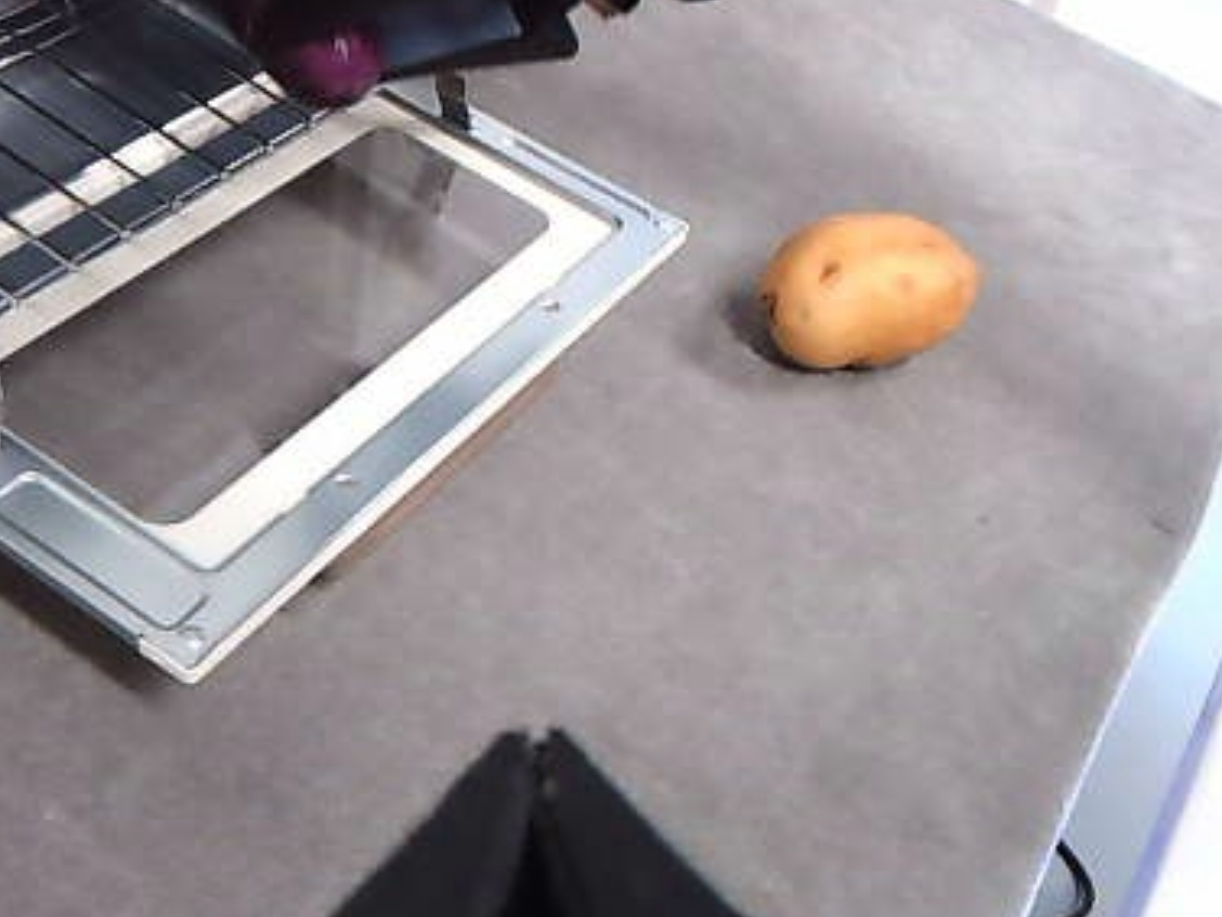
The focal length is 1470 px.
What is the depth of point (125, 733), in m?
0.44
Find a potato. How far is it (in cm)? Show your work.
Location: (875, 291)
Edges: (758, 298), (979, 282)
Size in pixels = sqrt((979 - 758)^2 + (298 - 282)^2) = 222 px
Actual size ≈ 9.1 cm
Depth = focal length * actual size / size in pixels = 1470 * 9.1 / 222 = 60.3 cm
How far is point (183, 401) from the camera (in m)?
0.53
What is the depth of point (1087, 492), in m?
0.60
